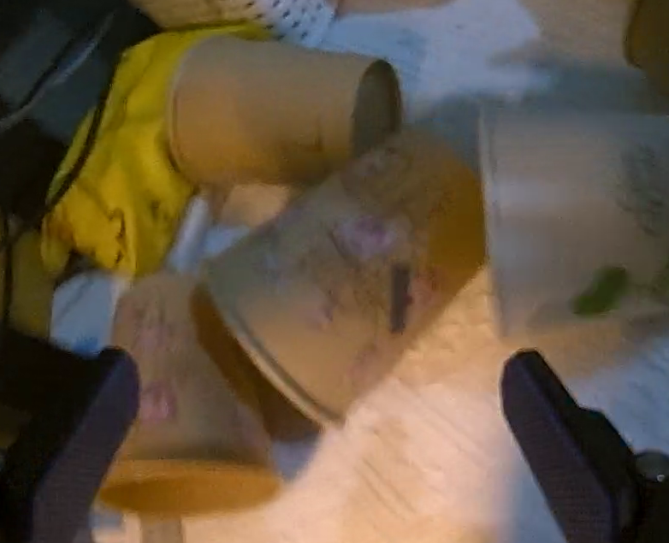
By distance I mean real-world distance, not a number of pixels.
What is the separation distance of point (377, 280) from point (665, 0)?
137 mm

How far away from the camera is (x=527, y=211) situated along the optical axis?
12.3 centimetres

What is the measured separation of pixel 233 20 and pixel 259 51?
6.2 centimetres

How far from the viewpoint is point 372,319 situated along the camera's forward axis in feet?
0.50

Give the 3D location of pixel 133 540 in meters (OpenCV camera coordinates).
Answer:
(-0.081, 0.114, 0.186)

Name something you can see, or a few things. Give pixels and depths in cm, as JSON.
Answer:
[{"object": "printed tan cup", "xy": [346, 267], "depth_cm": 15.3}, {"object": "plain brown cup", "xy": [277, 111], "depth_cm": 19.7}]

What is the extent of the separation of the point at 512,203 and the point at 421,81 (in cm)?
13.7

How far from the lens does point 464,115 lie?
22.3 centimetres

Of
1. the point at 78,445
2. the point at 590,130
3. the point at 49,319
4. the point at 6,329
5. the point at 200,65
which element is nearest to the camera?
the point at 78,445

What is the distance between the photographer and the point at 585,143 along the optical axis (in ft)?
0.41

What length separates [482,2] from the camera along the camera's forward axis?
0.791 ft

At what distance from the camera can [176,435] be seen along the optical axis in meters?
0.15

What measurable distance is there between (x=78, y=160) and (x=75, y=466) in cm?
18.4

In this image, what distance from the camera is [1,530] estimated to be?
0.196 ft

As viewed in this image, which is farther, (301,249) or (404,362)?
(404,362)

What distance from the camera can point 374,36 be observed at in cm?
26.4

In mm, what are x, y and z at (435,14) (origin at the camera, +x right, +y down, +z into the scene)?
(55, -135, 251)

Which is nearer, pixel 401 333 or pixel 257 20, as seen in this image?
pixel 401 333
